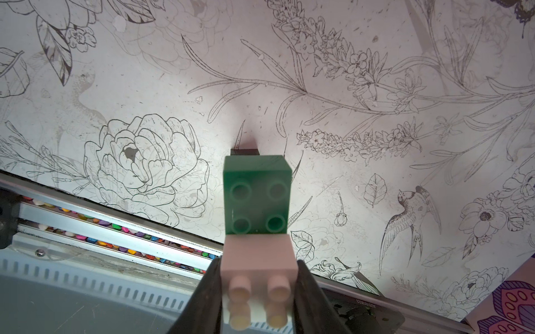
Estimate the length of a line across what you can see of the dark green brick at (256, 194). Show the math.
True span ≈ 3.1 cm
Endpoints: (224, 194), (289, 194)
Span in the image = 289 - 224 = 65 px
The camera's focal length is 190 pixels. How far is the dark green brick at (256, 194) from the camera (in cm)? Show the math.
Depth = focal length × true span / span in the image = 190 × 3.1 / 65 = 9.1 cm
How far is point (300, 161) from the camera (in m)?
0.233
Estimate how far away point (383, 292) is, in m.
0.337
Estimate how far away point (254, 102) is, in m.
0.203
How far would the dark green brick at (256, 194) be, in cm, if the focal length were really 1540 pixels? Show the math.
Depth = focal length × true span / span in the image = 1540 × 3.1 / 65 = 73.4 cm
